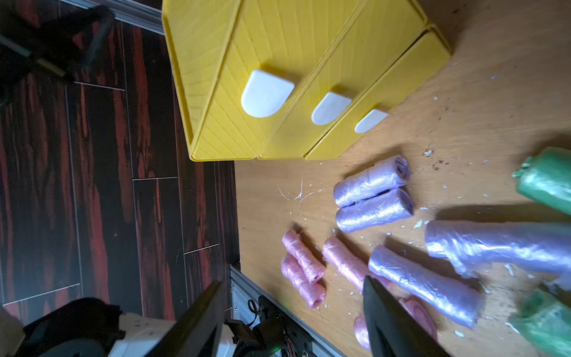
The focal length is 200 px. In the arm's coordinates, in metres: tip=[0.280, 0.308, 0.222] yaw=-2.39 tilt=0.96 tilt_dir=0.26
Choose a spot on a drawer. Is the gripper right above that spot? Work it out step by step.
Drawer: pixel (427, 55)
Going straight down, the gripper lands at: (433, 220)
Error right in the picture ≈ -0.002 m
Error up in the picture ≈ 0.153 m
Picture right, in the arm's axes = (cos(yaw), sin(yaw)) = (cos(-2.39), sin(-2.39)) = (-0.731, -0.683)
Picture up, in the arm's axes = (-sin(yaw), cos(yaw)) = (0.683, -0.731)
Move = error right · picture right + error up · picture up = -0.002 · (-0.731, -0.683) + 0.153 · (0.683, -0.731) = (0.106, -0.110) m
Target = tip + move = (0.280, 0.308) + (0.106, -0.110) = (0.386, 0.198) m
Distance to move = √(0.106² + (-0.110)²) = 0.153 m
Lined up (within 0.02 m)? 0.153 ≥ 0.02, so no
